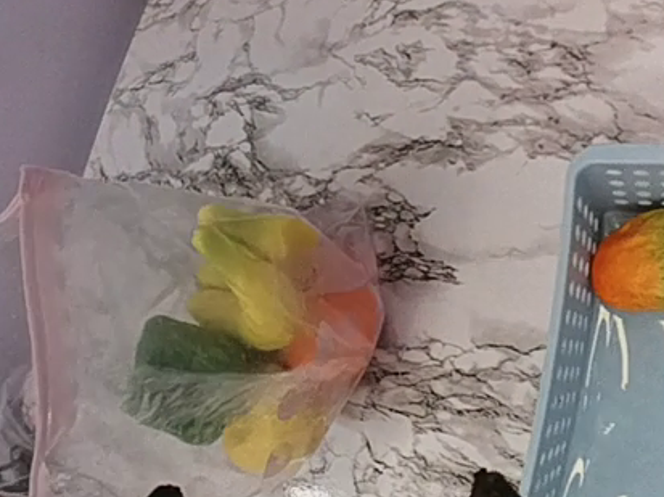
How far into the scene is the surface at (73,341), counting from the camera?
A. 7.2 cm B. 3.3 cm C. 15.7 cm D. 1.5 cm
C
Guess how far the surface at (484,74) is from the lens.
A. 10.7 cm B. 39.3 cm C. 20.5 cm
B
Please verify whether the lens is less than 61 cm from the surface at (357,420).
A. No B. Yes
B
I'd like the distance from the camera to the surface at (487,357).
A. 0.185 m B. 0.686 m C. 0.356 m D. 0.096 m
C
